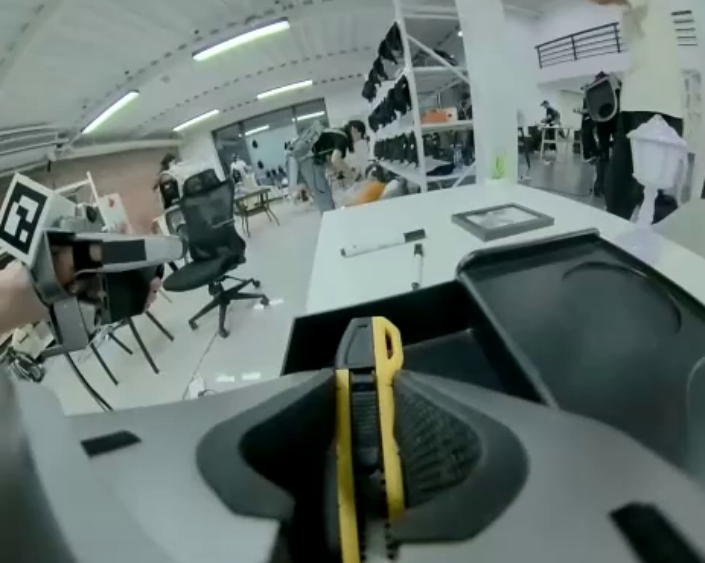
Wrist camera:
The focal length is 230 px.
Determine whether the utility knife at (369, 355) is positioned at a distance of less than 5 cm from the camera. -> Nope.
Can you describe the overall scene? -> This is a bright, white indoor workspace seen through a wide-angle lens, with a gripper holding a yellow and black tool in the foreground. A white table holds a black tray, a marker and a grey framed object. Behind it are an office chair, shelves of dark items and several people.
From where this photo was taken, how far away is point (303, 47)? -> 290 cm.
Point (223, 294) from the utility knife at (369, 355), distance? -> 188 cm.
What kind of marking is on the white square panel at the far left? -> It has a blocky black-and-white pattern like a fiducial marker.
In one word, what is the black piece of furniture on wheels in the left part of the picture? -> Chair
